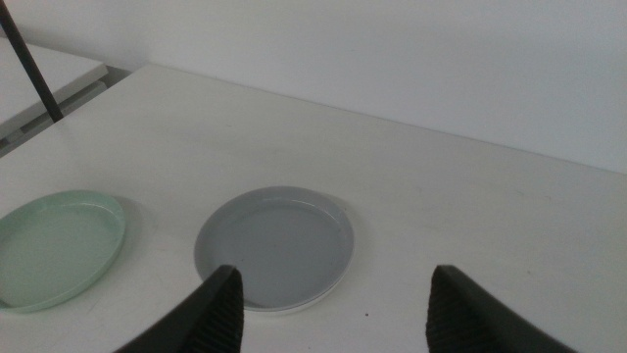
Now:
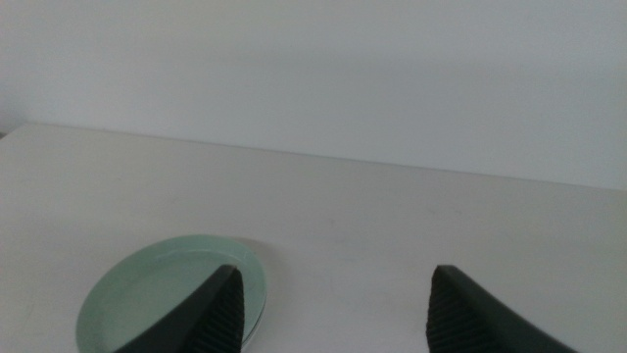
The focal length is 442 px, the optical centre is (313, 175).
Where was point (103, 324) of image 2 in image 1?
[215, 249]
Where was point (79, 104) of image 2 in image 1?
[198, 52]
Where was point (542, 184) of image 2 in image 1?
out of view
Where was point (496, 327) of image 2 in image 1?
on the gripper
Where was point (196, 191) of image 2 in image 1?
[296, 145]
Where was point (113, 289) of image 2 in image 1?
[224, 222]
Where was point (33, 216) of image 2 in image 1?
[159, 149]
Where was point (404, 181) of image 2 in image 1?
[497, 160]
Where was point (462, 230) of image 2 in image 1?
[551, 216]
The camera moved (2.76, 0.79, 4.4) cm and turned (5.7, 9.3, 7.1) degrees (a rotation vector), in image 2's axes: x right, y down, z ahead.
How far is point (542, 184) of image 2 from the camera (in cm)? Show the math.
Same point in image 1: out of view, so can't triangulate
Estimated depth ≈ 60.1 cm
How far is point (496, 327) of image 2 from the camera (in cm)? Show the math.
Same point in image 1: it moves with the camera, so can't triangulate
Estimated depth ≈ 8.3 cm
